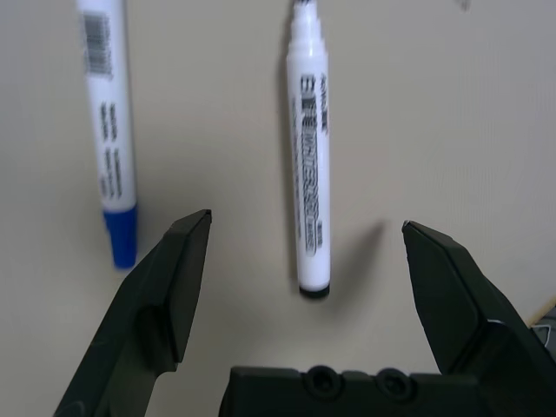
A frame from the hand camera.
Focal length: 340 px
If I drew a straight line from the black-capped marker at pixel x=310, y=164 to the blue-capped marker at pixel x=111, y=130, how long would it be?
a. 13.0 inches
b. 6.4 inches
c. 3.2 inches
c
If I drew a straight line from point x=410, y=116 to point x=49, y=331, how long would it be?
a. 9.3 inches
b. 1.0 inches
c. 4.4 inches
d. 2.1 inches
a
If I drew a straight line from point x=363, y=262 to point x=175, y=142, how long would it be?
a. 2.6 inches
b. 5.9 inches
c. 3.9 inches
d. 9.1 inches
c
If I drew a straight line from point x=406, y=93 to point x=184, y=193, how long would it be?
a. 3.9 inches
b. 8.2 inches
a
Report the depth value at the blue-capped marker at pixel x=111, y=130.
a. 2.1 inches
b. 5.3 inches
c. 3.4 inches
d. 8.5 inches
b
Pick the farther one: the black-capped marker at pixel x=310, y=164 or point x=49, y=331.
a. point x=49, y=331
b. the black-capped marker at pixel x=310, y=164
a
